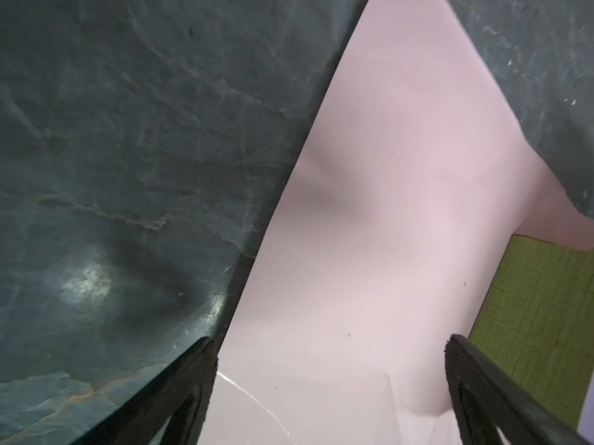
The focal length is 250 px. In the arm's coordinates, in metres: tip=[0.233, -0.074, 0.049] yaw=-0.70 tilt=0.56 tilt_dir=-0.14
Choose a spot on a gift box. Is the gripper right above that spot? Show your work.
Gift box: at (547, 308)
Where the gripper would land: (292, 302)
Offset right in the picture ≈ 0.175 m
Offset up in the picture ≈ -0.031 m
Picture right, in the arm's axes = (cos(yaw), sin(yaw)) = (cos(-0.70), sin(-0.70)) = (0.765, -0.644)
Picture up, in the arm's axes = (-sin(yaw), cos(yaw)) = (0.644, 0.765)
Move = offset right × picture right + offset up × picture up = 0.175 × (0.765, -0.644) + (-0.031) × (0.644, 0.765) = (0.114, -0.136) m
New position = tip + move = (0.233, -0.074) + (0.114, -0.136) = (0.347, -0.210) m
Length of the move = √(0.114² + (-0.136)²) = 0.177 m
Lined up (within 0.02 m)? 0.177 ≥ 0.02, so no
